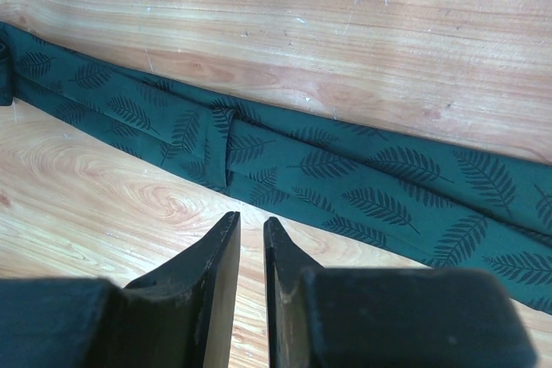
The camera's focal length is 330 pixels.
Fingertips to the dark green leaf-printed fabric necktie at (453, 205), what's the distance?
Answer: roughly 11 centimeters
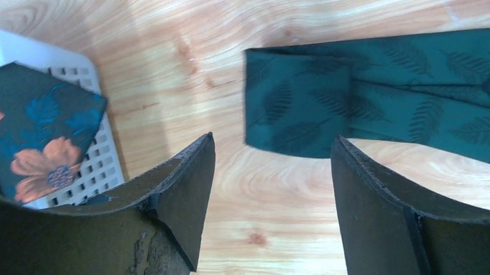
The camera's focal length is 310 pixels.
Fingertips to the dark green leaf-printed fabric necktie at (465, 92), what's the distance?
Answer: roughly 13 centimeters
